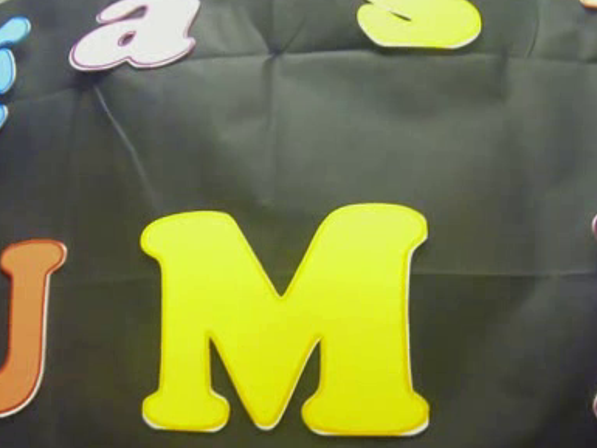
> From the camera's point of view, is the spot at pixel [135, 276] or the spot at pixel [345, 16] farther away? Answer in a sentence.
The spot at pixel [345, 16] is the more distant one.
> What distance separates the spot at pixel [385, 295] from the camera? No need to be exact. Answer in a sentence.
The depth is 532 mm.
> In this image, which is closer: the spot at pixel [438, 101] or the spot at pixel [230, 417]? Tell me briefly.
The spot at pixel [230, 417].
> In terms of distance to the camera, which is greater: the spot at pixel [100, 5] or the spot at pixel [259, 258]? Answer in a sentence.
The spot at pixel [100, 5] is the farther one.
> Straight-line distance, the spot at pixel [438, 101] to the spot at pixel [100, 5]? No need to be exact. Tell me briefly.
Around 619 mm.
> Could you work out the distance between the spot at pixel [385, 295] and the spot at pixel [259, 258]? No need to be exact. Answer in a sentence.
They're about 153 mm apart.
